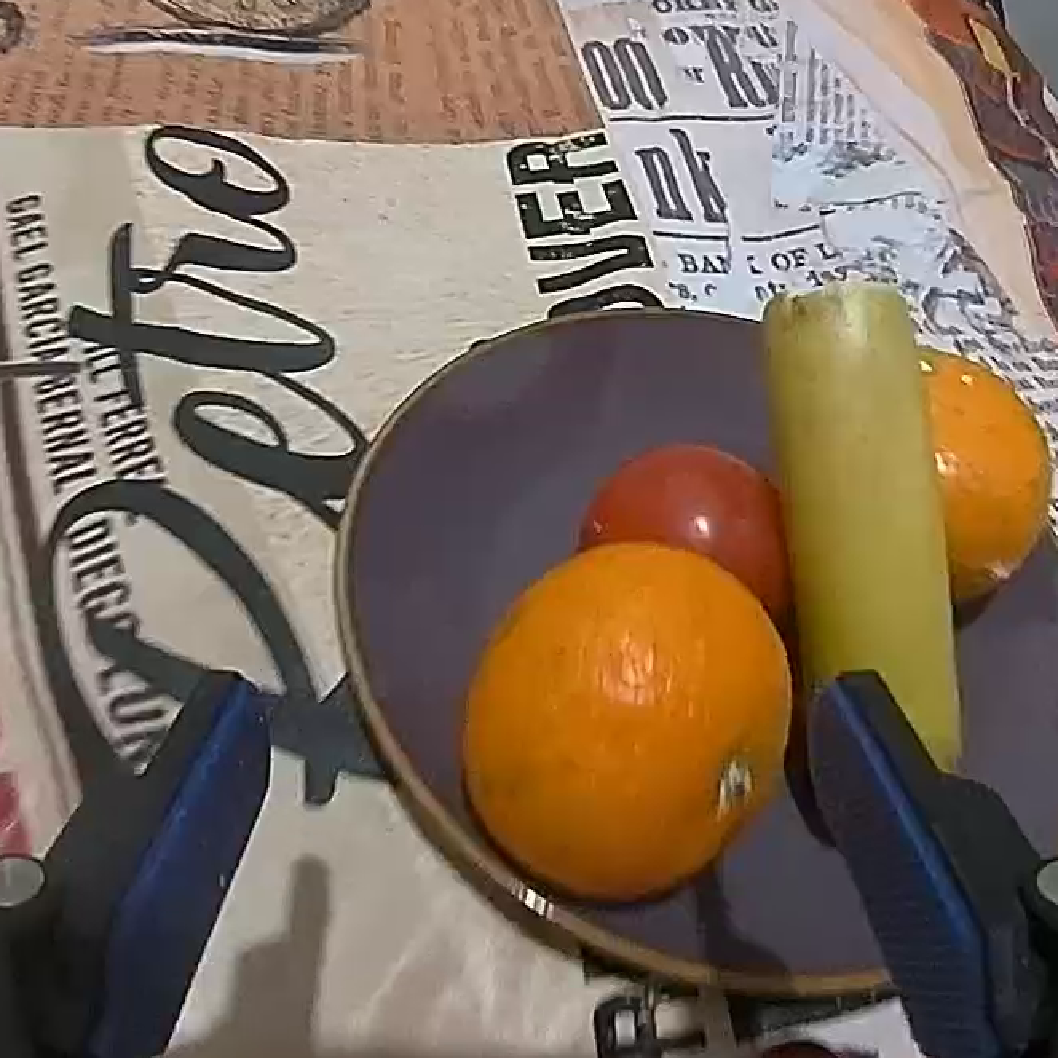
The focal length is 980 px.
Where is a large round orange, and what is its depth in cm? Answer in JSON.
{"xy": [626, 718], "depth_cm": 14.9}
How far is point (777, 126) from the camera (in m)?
0.403
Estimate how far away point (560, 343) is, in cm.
27.4
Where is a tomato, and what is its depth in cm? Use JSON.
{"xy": [688, 495], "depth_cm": 20.6}
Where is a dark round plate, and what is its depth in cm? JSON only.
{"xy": [476, 481], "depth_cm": 23.9}
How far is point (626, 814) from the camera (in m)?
0.149
